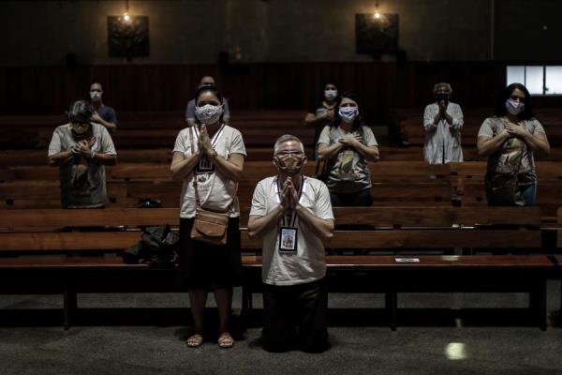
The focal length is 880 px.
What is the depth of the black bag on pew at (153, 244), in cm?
604.7
